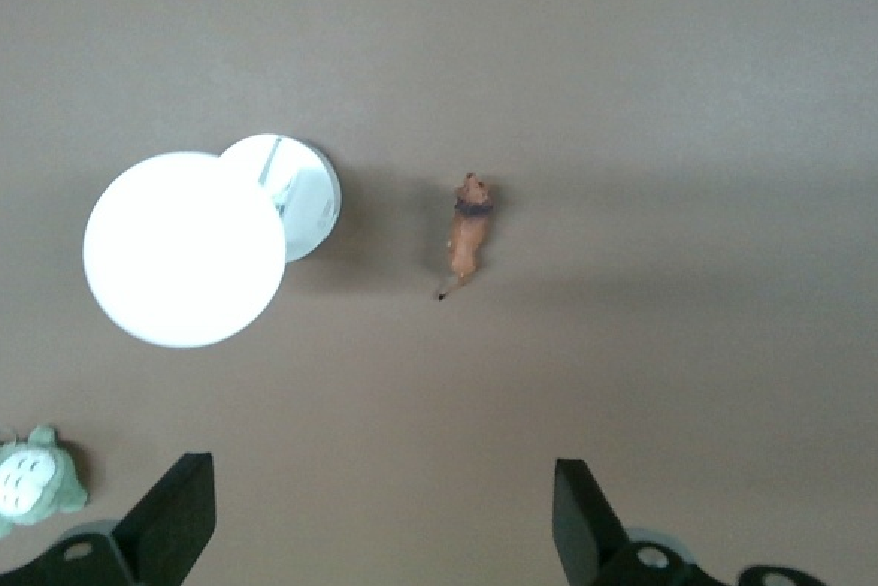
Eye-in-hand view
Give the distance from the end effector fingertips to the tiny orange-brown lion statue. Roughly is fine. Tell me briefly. 0.35 metres away.
